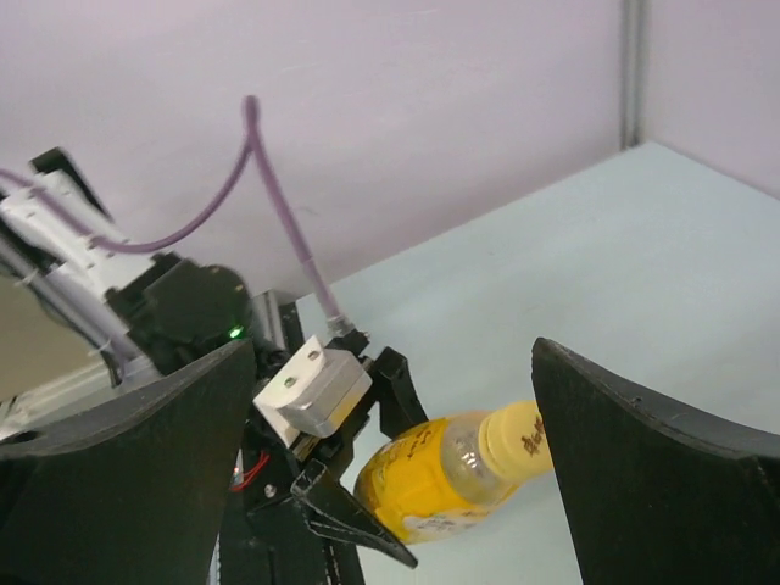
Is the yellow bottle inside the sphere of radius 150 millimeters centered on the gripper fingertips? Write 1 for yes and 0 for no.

1

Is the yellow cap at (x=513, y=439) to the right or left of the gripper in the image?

Right.

